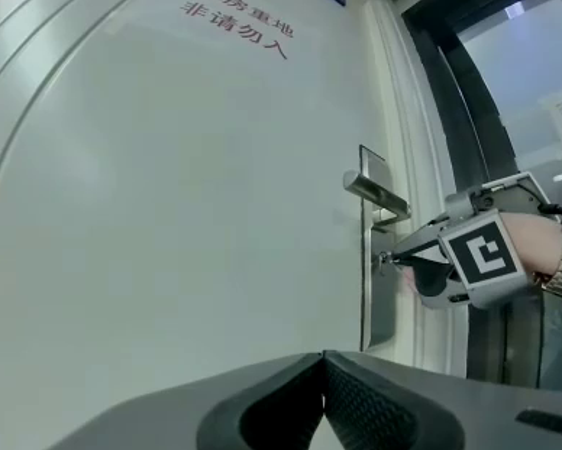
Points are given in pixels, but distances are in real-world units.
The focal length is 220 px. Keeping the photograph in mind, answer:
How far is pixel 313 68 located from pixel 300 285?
0.365 meters

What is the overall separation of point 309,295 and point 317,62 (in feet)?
1.323

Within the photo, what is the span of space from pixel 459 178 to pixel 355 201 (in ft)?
1.542

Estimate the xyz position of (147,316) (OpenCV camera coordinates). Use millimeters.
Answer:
(-116, 74, 166)

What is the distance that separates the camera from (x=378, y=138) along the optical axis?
15.30 inches

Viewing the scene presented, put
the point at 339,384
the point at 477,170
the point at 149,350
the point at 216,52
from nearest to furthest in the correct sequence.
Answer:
the point at 339,384, the point at 149,350, the point at 216,52, the point at 477,170

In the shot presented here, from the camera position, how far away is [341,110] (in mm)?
352

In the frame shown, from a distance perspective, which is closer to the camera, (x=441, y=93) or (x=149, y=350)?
(x=149, y=350)

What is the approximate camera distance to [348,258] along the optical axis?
0.924 feet

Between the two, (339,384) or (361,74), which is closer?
(339,384)

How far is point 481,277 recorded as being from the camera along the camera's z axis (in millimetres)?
122

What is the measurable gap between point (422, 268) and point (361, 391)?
179mm

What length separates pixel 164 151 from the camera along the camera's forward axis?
0.676 feet

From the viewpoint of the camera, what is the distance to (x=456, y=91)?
60.8 cm

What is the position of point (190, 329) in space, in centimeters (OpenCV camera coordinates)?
(-8.3, 9.0, 17.8)

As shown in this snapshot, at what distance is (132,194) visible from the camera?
18.4cm

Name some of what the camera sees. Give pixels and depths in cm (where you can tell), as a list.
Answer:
- small dark key (388,261)
- plate (372,313): 26.9 cm

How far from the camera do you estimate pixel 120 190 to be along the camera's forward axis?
0.590 ft
